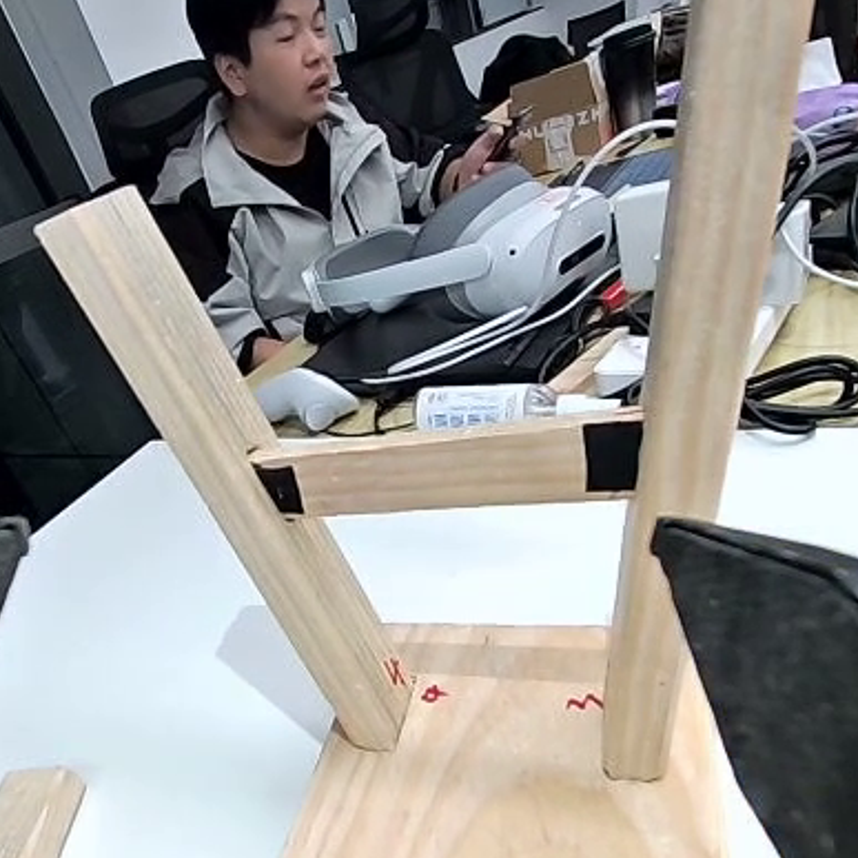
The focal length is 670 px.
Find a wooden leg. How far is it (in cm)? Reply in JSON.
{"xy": [107, 249], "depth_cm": 20.8}
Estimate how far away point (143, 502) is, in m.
0.585
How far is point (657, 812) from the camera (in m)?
0.206
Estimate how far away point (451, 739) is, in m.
0.252
